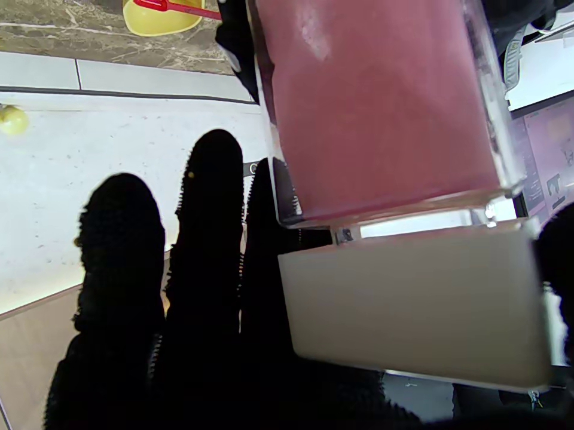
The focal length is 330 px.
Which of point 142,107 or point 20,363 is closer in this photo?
point 20,363

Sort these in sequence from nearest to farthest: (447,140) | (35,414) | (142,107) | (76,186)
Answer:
(447,140) < (35,414) < (76,186) < (142,107)

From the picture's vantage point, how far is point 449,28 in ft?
0.234

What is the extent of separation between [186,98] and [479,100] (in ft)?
2.524

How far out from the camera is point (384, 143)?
77 millimetres

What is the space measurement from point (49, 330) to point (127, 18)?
0.457 meters

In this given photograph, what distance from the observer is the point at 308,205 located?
8.8 cm

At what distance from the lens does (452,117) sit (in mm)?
70

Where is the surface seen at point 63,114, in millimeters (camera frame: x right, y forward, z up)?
(-388, 540, 175)

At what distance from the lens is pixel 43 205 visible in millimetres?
504

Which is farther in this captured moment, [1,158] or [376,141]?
[1,158]

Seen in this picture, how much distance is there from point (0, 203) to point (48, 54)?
233mm

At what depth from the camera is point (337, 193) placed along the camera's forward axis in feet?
0.274

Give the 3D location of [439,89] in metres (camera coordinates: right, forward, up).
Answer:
(0.032, 0.071, 0.027)

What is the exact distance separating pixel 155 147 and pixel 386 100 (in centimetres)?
67.4

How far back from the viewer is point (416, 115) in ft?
0.239

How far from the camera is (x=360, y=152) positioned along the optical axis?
8.0cm
